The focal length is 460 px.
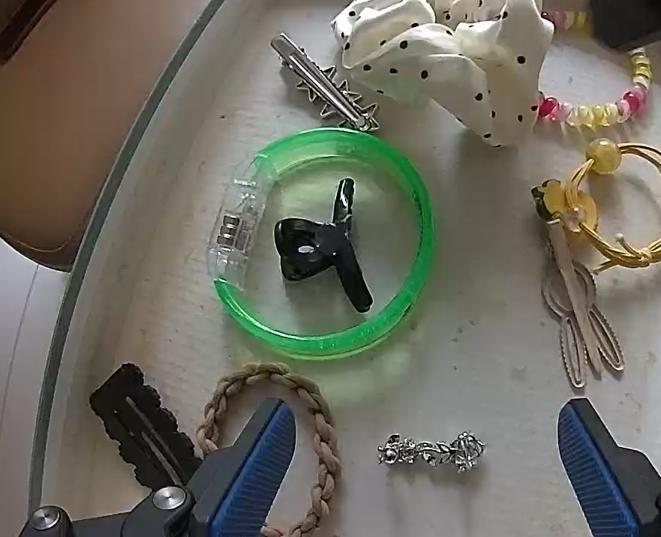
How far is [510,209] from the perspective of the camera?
152 mm

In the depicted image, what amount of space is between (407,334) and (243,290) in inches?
2.28

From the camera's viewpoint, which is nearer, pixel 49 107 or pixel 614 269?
pixel 614 269

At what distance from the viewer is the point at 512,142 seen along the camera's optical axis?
15.2cm

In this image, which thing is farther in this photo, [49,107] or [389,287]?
[49,107]

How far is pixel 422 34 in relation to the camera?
0.124 meters

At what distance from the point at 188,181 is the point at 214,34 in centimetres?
6.3

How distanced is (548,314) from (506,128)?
0.213 feet

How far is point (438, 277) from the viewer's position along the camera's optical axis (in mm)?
151

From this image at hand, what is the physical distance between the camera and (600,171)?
14.6 cm

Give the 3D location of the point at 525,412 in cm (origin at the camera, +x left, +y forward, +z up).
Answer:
(-6.2, 13.4, -4.7)

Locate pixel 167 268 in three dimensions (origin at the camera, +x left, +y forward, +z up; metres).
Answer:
(0.064, 0.173, 0.001)

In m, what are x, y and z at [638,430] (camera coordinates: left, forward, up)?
(-0.102, 0.125, -0.056)

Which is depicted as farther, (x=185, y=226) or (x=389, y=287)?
(x=185, y=226)

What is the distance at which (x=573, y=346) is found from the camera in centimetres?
13.7

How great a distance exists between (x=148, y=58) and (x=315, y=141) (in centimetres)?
32.0

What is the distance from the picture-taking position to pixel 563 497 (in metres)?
0.125

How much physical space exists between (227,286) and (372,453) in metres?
0.071

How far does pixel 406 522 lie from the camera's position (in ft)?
0.436

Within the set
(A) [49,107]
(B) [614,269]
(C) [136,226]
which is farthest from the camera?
(A) [49,107]

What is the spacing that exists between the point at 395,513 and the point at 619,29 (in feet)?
0.494

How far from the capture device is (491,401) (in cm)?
13.7

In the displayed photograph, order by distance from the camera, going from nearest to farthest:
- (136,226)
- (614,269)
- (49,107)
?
(614,269), (136,226), (49,107)
